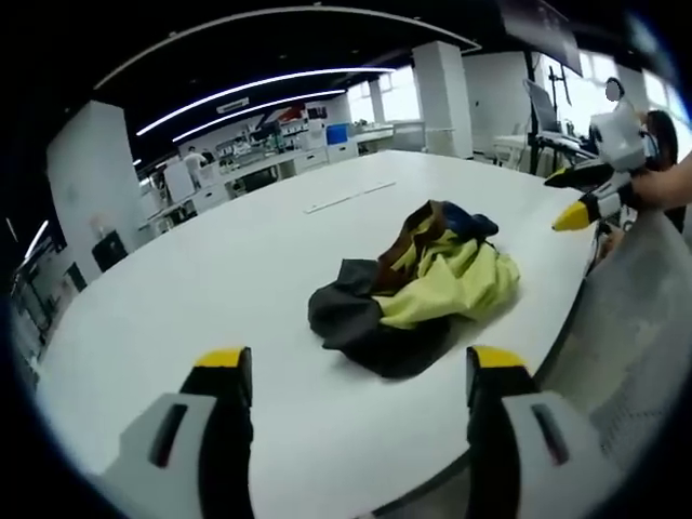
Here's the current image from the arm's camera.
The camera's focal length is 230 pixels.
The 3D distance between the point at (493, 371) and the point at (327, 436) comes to 0.15 m.
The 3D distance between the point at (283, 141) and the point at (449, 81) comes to 4.33 m.
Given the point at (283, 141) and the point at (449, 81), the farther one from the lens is the point at (283, 141).
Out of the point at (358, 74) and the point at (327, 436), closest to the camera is the point at (327, 436).
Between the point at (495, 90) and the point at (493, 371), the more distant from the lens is the point at (495, 90).
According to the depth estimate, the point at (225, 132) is 4.78 m from the camera.
